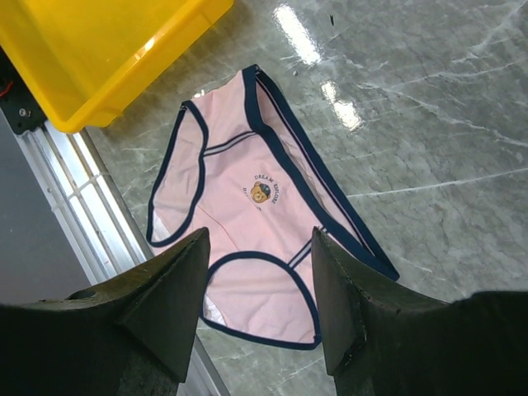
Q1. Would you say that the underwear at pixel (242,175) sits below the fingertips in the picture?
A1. No.

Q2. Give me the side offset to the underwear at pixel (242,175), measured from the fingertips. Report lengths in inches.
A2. Left by 1.0in.

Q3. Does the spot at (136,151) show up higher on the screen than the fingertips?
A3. Yes.

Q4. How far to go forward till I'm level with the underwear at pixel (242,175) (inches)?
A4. 6.5in.

